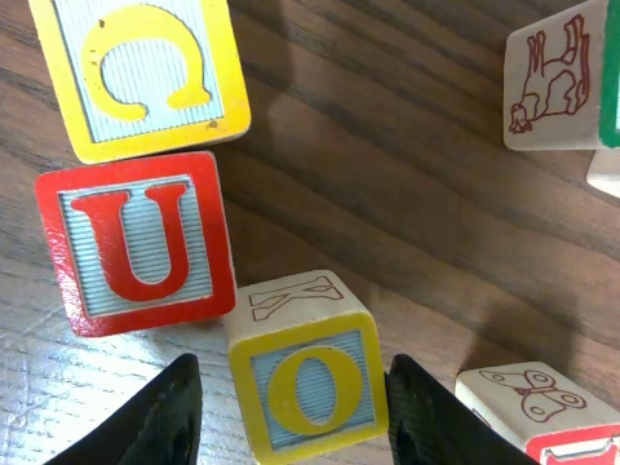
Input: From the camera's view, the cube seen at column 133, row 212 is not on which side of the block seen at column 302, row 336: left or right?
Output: right
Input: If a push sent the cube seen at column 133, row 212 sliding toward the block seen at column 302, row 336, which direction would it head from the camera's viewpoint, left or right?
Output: right
